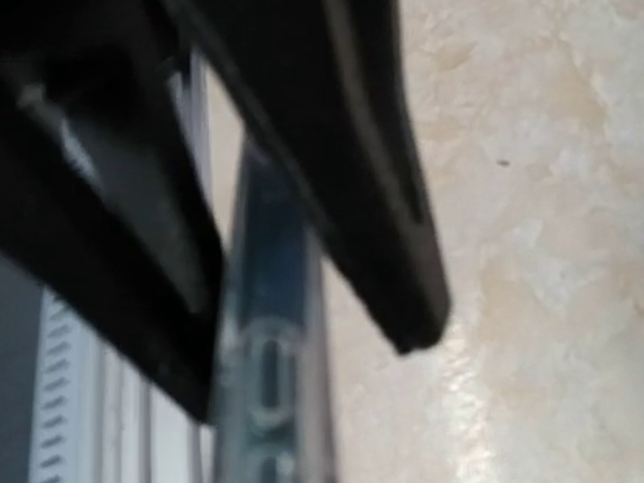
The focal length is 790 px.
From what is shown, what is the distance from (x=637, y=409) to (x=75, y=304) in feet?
0.620

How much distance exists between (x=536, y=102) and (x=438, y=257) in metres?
0.208

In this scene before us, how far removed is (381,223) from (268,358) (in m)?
0.026

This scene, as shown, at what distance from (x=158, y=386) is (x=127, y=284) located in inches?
0.63

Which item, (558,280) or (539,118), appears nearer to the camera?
(558,280)

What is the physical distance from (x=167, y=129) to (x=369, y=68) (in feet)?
0.120

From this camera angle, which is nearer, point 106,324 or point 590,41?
point 106,324

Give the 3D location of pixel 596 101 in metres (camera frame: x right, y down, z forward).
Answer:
(0.103, -0.052, 0.285)

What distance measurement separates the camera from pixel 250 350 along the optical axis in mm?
71

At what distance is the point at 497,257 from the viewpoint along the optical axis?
0.930ft

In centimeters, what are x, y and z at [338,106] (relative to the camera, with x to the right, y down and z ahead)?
(0.2, -1.4, 8.1)

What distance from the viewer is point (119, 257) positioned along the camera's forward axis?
0.099 meters

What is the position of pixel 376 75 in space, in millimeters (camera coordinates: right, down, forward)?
(8, -23, 110)

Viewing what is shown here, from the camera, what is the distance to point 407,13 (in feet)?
1.207

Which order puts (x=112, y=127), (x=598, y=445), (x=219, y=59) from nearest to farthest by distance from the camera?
(x=219, y=59)
(x=112, y=127)
(x=598, y=445)

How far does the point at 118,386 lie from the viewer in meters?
0.372

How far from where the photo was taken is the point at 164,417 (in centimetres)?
34.7

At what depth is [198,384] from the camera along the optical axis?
4.12 inches

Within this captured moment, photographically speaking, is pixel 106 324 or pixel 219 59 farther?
pixel 106 324

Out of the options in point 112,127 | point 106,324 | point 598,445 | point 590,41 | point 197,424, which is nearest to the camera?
point 106,324

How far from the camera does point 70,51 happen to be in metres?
0.111

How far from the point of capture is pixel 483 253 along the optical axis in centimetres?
28.7

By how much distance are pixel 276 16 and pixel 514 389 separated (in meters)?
0.207
